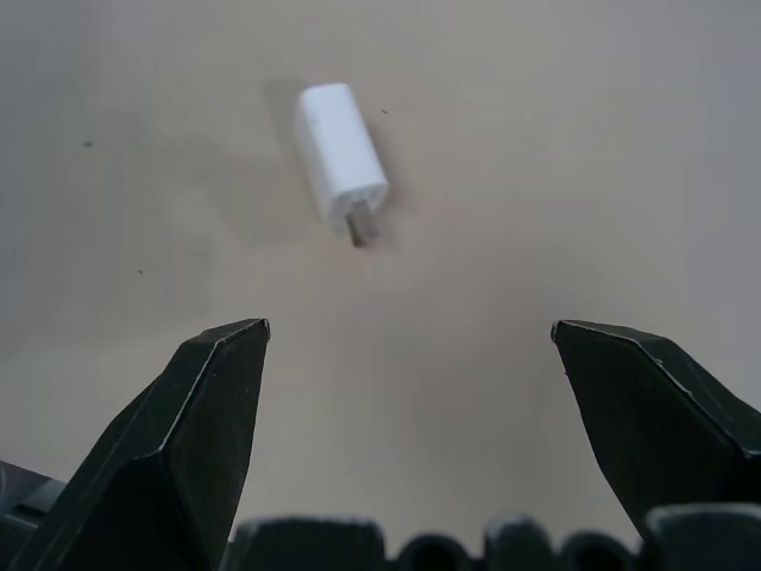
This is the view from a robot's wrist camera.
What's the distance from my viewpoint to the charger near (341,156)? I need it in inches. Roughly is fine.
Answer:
~7 in
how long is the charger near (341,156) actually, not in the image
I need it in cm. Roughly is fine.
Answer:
~6 cm
